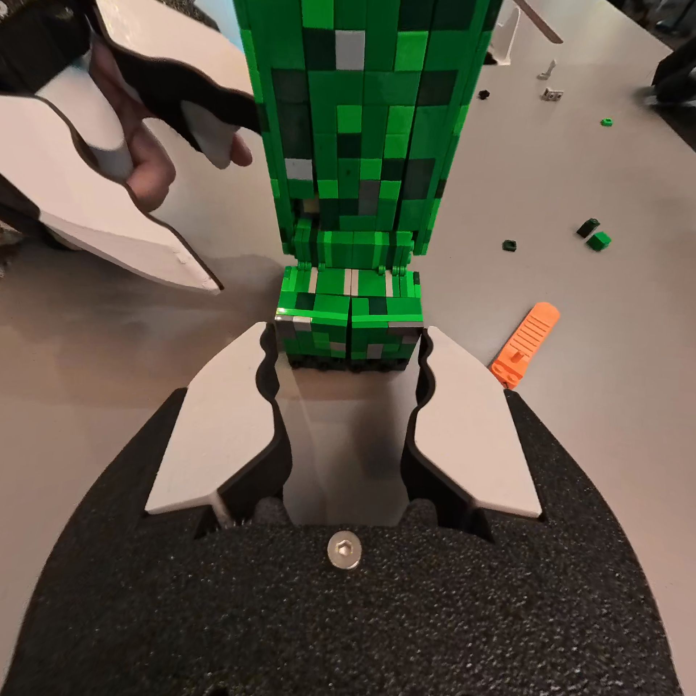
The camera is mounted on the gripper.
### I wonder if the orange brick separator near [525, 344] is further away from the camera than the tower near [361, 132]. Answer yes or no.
yes

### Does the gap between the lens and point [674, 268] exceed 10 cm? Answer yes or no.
yes

